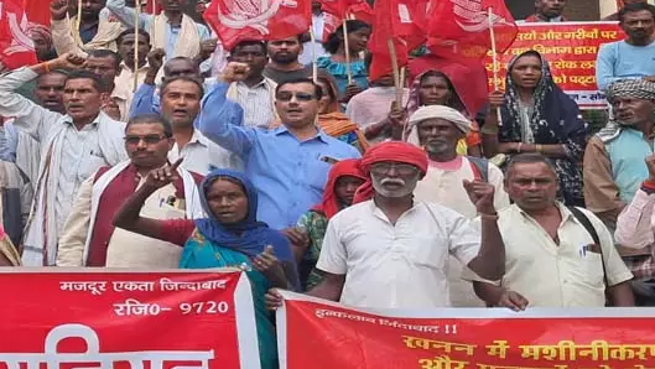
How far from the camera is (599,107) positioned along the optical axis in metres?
6.79

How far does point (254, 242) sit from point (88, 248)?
2.48 feet

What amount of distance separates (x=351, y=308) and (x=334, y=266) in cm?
26

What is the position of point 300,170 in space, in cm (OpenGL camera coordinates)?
(-12, 6, -488)

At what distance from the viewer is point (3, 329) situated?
4.04m

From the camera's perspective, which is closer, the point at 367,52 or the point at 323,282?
the point at 323,282

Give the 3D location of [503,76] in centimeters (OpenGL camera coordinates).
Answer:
(110, 69, -757)

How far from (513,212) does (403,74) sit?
2.26 m

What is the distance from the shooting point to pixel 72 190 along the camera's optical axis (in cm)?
524

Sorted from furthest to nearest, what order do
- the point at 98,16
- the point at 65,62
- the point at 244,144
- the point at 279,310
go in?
the point at 98,16 > the point at 65,62 > the point at 244,144 > the point at 279,310

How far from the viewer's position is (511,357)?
389 cm

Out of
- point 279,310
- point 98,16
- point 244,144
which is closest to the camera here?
point 279,310

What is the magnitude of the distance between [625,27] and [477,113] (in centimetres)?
104

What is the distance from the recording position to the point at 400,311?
12.9 ft

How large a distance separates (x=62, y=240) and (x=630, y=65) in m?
3.59

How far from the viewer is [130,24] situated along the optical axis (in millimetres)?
8204

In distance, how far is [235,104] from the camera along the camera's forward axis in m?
5.13

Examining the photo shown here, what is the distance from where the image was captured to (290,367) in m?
3.96

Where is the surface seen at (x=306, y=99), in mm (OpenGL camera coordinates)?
(-90, 359, -4932)

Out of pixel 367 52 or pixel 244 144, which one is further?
pixel 367 52

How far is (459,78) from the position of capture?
6.33 metres

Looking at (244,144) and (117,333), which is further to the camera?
(244,144)

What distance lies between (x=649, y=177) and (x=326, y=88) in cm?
161
